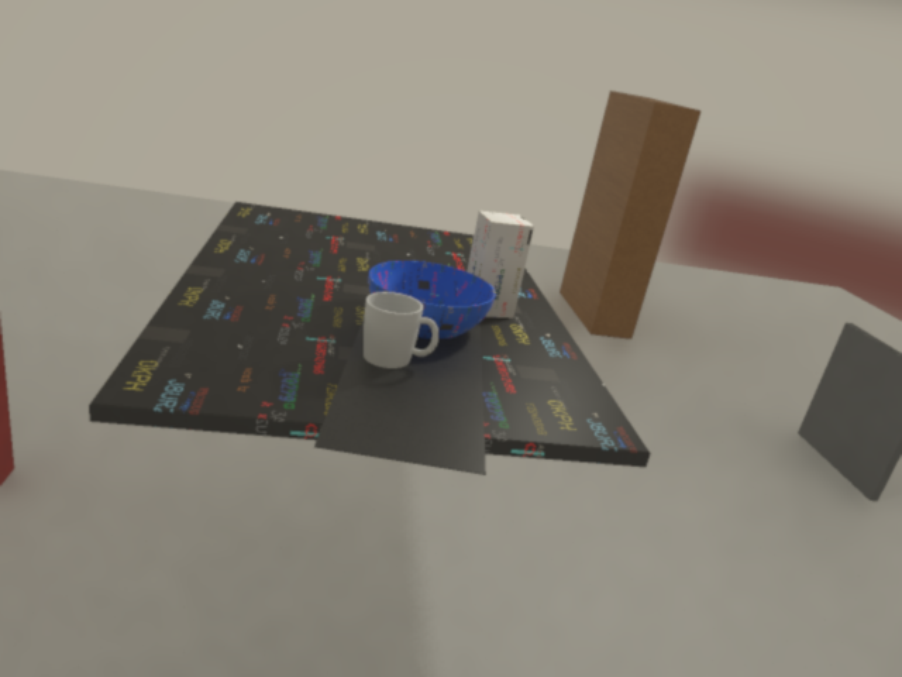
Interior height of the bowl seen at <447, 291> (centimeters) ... 7.6
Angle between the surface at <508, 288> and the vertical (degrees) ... 0
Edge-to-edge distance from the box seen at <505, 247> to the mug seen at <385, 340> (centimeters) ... 25.3
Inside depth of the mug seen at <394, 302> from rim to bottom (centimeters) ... 9.0
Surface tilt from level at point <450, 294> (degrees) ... 56
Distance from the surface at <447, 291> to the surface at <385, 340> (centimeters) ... 33.3
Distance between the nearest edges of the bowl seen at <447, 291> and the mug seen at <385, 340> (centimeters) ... 2.1
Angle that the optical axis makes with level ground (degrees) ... 23
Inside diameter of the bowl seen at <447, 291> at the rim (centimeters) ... 23.3
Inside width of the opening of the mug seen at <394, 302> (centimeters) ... 8.5
